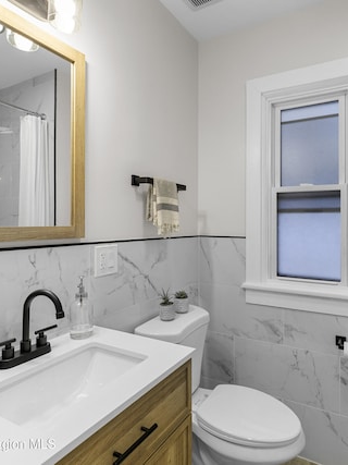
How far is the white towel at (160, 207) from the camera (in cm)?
162.2
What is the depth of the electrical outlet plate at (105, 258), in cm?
139.4
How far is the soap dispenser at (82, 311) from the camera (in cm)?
122.9
